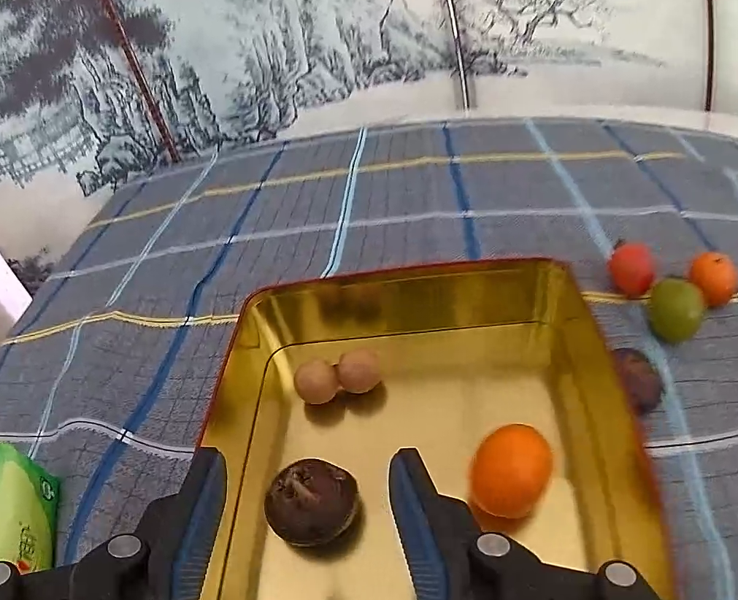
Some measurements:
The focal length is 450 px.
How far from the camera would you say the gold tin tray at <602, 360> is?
17.8 centimetres.

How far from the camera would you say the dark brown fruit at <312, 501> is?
16.6 centimetres.

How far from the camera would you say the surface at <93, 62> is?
54.7 centimetres.

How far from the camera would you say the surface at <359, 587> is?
16.0 centimetres.

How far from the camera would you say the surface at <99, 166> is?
66.9 centimetres.

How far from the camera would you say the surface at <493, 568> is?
6.7 centimetres.

